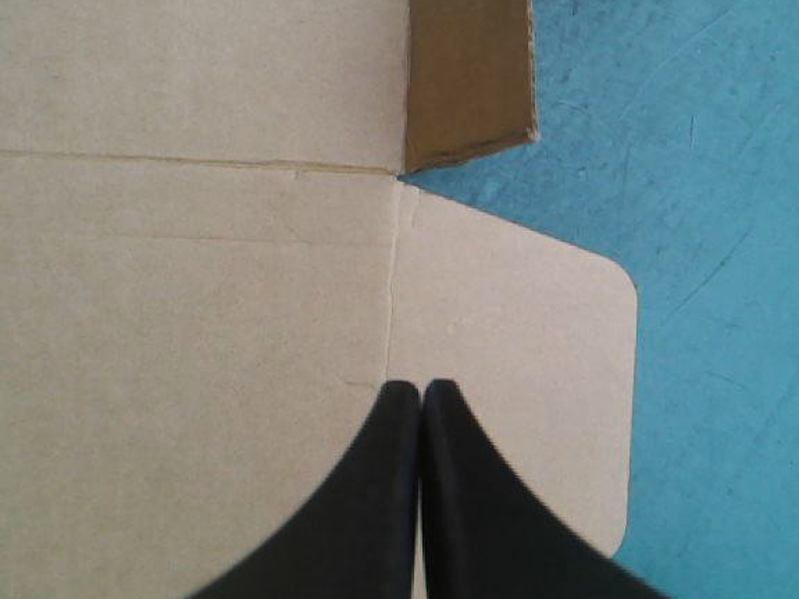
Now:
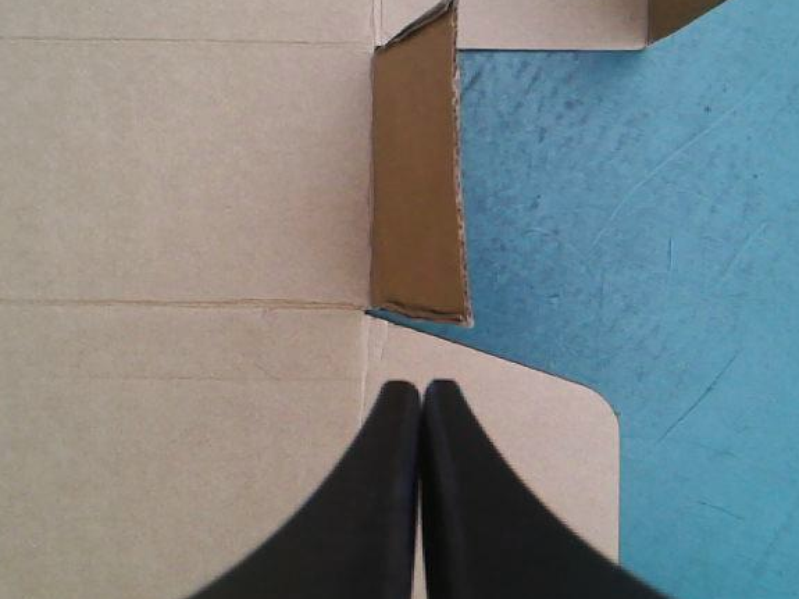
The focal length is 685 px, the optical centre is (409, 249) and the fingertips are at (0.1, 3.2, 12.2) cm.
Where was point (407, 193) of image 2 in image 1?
[459, 40]
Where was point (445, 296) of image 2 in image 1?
[506, 120]
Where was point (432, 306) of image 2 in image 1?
[487, 138]
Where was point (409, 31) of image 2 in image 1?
out of view
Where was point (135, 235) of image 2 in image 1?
[167, 90]
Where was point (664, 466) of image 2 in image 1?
[677, 337]
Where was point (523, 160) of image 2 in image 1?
[556, 32]
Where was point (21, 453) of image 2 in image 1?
[40, 310]
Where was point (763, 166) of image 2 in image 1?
[781, 49]
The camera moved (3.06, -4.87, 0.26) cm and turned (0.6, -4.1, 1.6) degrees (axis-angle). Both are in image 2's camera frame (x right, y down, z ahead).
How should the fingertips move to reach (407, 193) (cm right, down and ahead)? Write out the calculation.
In image 1: (459, 40)
Lens distortion: small
Corrected for the turn = (459, 40) rotated by (-0.6, 4.1, -1.6) degrees = (503, 44)
Disparity in y = 44 - 193 = -149 px
Pixels from centre = 44 - 249 = -205 px
Depth = (focal length * move down - pixels from centre * move ahead) / disparity = (685 * (-4.87) - (-205) * 0.26) / (-149) = (-3335.95 - (-53.3)) / (-149) = -3282.65 / (-149) = 22.0 cm
Right of the camera = (x - centre x) * depth / focal length = (407 - 409) * 22.0 / 685 = -0.1 cm
Down from the camera = (y - centre y) * depth / focal length = (193 - 249) * 22.0 / 685 = -1.8 cm
Offset = (right, down, depth) - fingertips = (-0.1, -1.8, 22.0) - (0.1, 3.2, 12.2) = (-0.2, -5.0, 9.8) cm
Would closing now pinch that exact spot? no
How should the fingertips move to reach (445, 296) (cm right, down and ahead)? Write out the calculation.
In image 1: (506, 120)
Lens distortion: small
Corrected for the turn = (506, 120) rotated by (-0.6, 4.1, -1.6) degrees = (553, 122)
Disparity in y = 122 - 296 = -174 px
Pixels from centre = 122 - 249 = -127 px
Depth = (focal length * move down - pixels from centre * move ahead) / disparity = (685 * (-4.87) - (-127) * 0.26) / (-174) = (-3335.95 - (-33.02)) / (-174) = -3302.93 / (-174) = 19.0 cm
Right of the camera = (x - centre x) * depth / focal length = (445 - 409) * 19.0 / 685 = 1.0 cm
Down from the camera = (y - centre y) * depth / focal length = (296 - 249) * 19.0 / 685 = 1.3 cm
Offset = (right, down, depth) - fingertips = (1.0, 1.3, 19.0) - (0.1, 3.2, 12.2) = (0.9, -1.9, 6.8) cm
Would closing now pinch that exact spot? no
